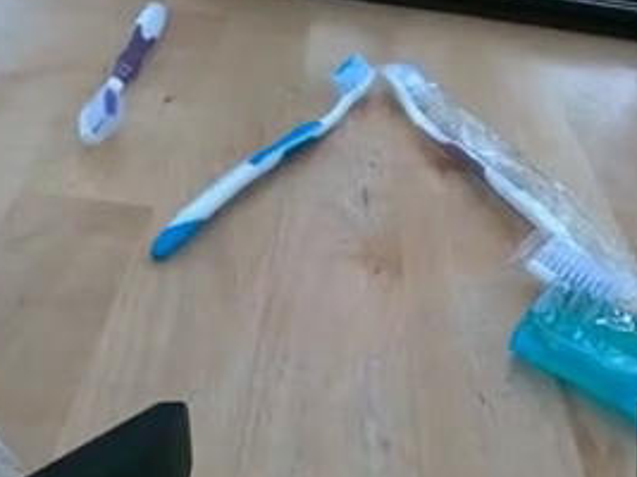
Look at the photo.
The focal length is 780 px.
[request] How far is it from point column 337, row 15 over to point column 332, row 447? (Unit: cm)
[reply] About 35.2 centimetres.
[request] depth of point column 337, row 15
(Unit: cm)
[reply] Roughly 49.5 centimetres from the viewpoint.
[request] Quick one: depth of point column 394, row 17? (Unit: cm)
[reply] 50.5 centimetres, roughly.
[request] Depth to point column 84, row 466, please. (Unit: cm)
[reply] Estimated at 8.2 centimetres.
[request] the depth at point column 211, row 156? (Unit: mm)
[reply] Approximately 326 millimetres.
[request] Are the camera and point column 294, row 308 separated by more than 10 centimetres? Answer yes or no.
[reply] Yes
